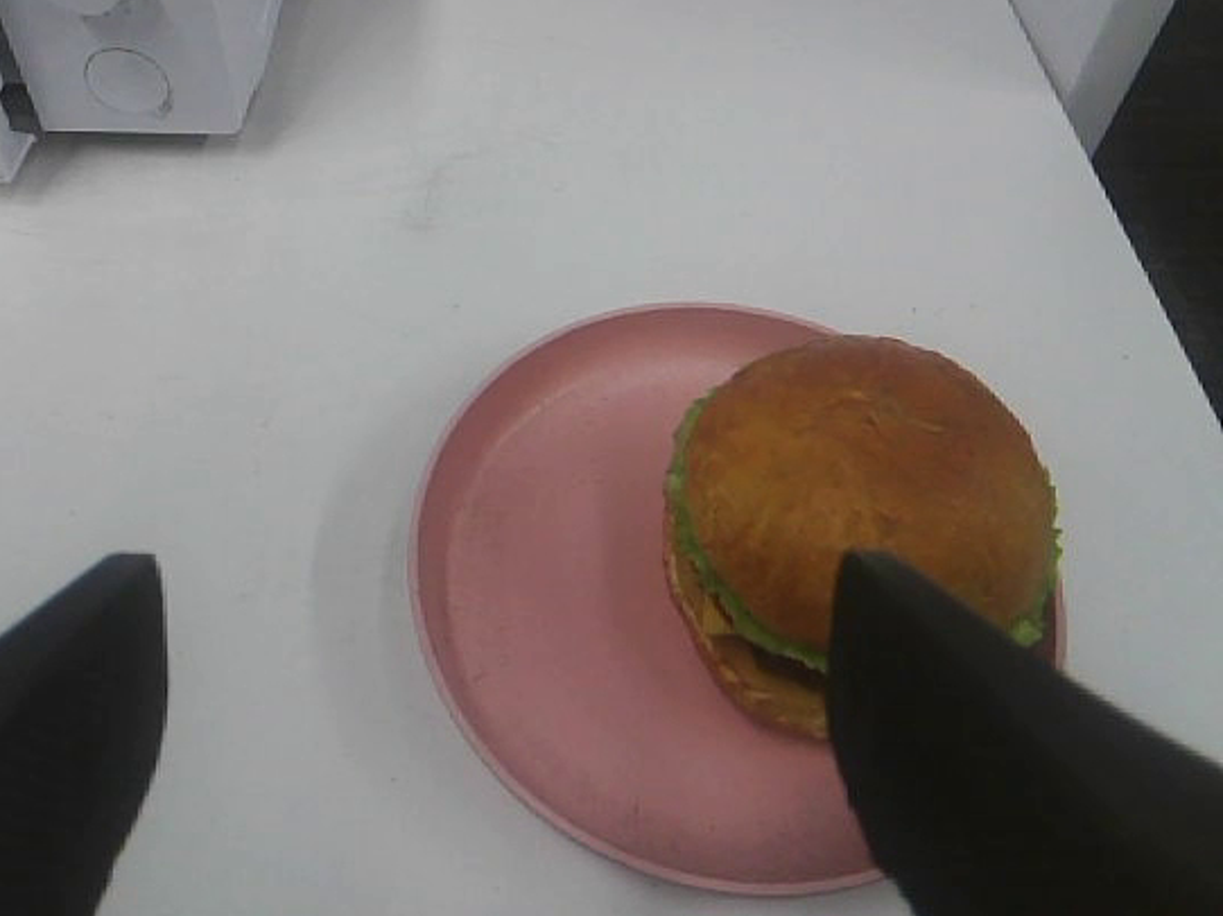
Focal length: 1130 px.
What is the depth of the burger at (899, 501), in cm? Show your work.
Real span ≈ 11.2 cm
Edge pixels: (676, 598), (1031, 445)
Apparent span = √((1031 - 676)² + (598 - 445)²) = 387 px
Depth = focal length × real span / apparent span = 1130 × 11.2 / 387 = 32.7 cm
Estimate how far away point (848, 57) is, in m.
0.59
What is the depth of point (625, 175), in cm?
52.7
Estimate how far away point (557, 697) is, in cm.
35.8
